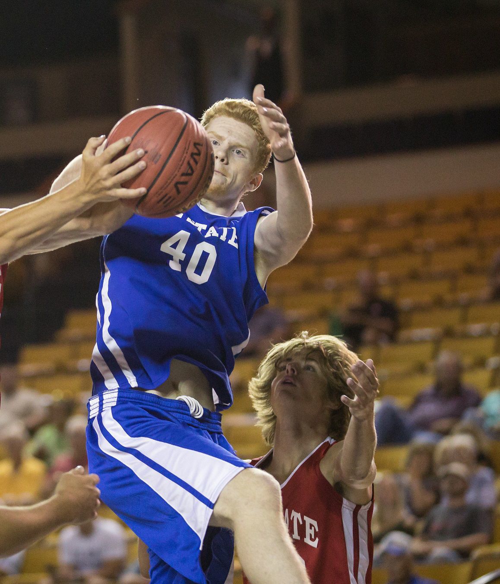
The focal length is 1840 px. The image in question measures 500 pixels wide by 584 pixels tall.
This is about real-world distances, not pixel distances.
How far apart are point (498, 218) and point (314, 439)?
16.8 m

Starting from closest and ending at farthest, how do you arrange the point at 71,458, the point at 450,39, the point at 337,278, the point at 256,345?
1. the point at 71,458
2. the point at 256,345
3. the point at 337,278
4. the point at 450,39

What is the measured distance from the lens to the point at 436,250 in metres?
21.5

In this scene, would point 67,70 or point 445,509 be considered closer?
point 445,509

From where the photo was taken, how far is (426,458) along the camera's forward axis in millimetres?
12031

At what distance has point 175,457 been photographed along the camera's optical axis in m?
5.11

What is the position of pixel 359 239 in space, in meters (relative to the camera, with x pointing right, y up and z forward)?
(1.44, 0.69, 24.17)

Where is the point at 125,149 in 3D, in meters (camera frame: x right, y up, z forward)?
(-0.34, 0.39, 5.09)

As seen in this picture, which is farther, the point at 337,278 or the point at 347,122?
the point at 347,122

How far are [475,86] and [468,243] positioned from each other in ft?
28.3

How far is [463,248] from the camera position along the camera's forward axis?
69.5 feet

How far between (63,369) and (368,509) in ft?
44.2

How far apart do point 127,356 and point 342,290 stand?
15.0 m

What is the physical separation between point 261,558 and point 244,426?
393 inches

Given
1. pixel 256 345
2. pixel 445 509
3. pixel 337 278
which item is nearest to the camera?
pixel 445 509

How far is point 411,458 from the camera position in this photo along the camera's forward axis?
476 inches

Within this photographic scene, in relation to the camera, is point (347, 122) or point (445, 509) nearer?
point (445, 509)

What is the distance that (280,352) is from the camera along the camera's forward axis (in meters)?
7.00

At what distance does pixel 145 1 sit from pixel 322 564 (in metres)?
24.7

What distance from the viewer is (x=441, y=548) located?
1084 cm

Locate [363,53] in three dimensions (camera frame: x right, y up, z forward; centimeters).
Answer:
(201, 423, 3272)

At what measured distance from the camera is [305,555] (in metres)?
6.15

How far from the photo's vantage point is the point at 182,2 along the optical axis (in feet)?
101
